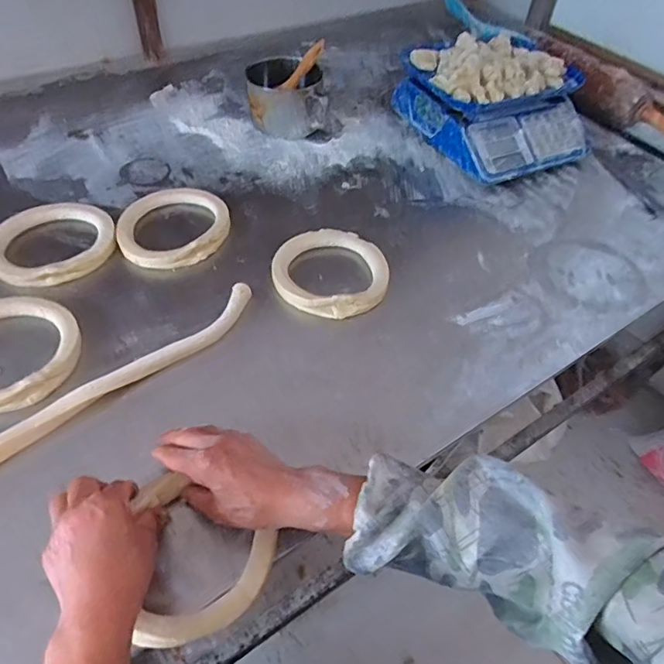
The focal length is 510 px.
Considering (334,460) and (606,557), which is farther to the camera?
(334,460)

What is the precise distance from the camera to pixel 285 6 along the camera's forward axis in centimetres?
138.3

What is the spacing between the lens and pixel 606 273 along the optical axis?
0.742m

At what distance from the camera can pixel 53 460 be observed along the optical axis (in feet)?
1.711

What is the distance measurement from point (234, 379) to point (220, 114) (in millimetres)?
639

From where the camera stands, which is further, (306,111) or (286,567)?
(286,567)

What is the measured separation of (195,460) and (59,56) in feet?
3.696

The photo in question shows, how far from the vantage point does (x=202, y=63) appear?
1174 millimetres

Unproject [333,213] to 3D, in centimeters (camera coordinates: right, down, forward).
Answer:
(0.2, -19.2, 82.8)

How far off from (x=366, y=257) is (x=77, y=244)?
0.419 metres

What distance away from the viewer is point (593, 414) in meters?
1.490

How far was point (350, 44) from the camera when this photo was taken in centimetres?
121.2

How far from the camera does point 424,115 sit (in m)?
0.935

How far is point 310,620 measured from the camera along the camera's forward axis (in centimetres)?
114.9

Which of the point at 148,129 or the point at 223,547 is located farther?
the point at 148,129

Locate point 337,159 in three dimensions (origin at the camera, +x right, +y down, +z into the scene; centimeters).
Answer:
(0.9, -31.2, 92.4)

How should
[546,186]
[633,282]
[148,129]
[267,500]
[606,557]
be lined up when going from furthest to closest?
[148,129]
[546,186]
[633,282]
[267,500]
[606,557]

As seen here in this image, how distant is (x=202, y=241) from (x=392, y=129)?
478 millimetres

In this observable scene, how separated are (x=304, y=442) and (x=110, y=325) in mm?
297

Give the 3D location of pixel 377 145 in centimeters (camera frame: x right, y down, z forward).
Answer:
(8.4, -34.5, 94.9)

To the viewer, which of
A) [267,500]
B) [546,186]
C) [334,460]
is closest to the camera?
[267,500]

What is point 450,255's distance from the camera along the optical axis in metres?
0.765

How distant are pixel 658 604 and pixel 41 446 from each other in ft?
1.788
